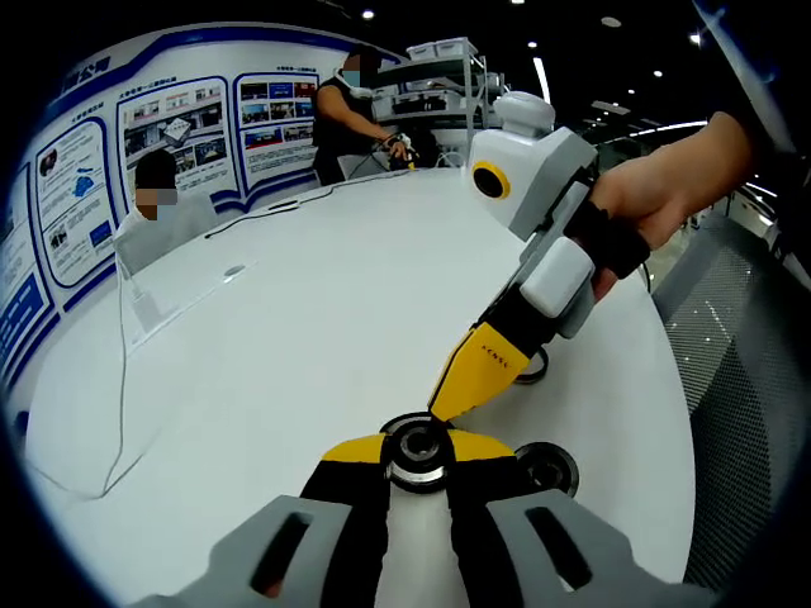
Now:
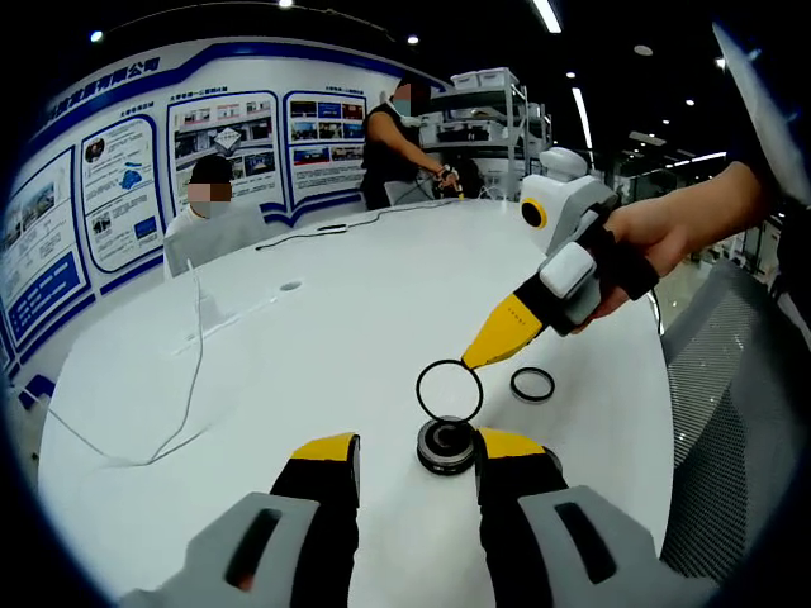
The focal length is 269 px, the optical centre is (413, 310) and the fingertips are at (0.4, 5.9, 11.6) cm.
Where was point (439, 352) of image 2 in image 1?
[399, 341]
